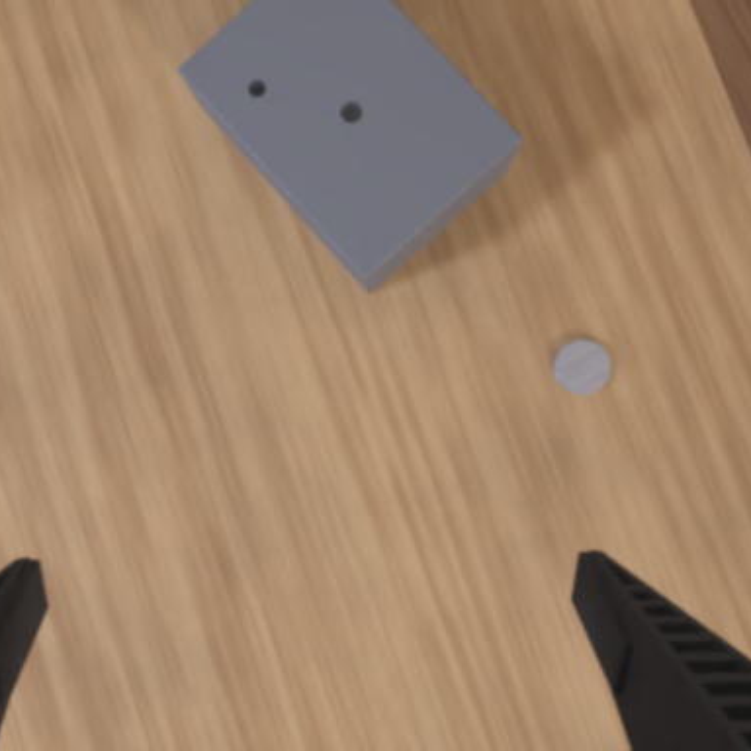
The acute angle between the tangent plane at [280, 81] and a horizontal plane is 0°.
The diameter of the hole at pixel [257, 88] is 6 millimeters.
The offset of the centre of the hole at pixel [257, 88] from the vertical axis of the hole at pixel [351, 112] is 31 millimeters.
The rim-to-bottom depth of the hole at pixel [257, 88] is 5 millimeters.
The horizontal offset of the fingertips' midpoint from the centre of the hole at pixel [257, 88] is 136 millimeters.
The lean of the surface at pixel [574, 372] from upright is 90°.
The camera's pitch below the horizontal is 87°.
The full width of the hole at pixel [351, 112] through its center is 7 millimeters.
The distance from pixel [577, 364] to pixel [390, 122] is 102 millimeters.
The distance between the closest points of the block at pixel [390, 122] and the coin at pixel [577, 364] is 58 millimeters.
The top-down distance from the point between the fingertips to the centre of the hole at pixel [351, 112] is 125 millimeters.
